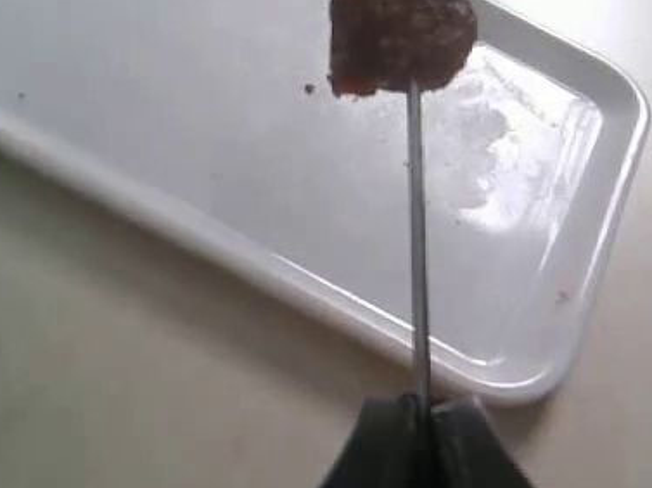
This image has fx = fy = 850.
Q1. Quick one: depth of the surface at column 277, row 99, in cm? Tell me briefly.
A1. In this image, the depth of the surface at column 277, row 99 is roughly 31.6 cm.

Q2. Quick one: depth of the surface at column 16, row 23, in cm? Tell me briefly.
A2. In this image, the depth of the surface at column 16, row 23 is roughly 31.0 cm.

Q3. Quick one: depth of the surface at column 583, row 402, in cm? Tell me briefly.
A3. In this image, the depth of the surface at column 583, row 402 is roughly 26.7 cm.

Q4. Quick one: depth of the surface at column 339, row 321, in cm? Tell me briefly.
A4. In this image, the depth of the surface at column 339, row 321 is roughly 25.5 cm.

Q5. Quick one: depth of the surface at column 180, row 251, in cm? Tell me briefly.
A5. In this image, the depth of the surface at column 180, row 251 is roughly 26.8 cm.

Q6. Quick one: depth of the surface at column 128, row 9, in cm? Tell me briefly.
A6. In this image, the depth of the surface at column 128, row 9 is roughly 32.8 cm.

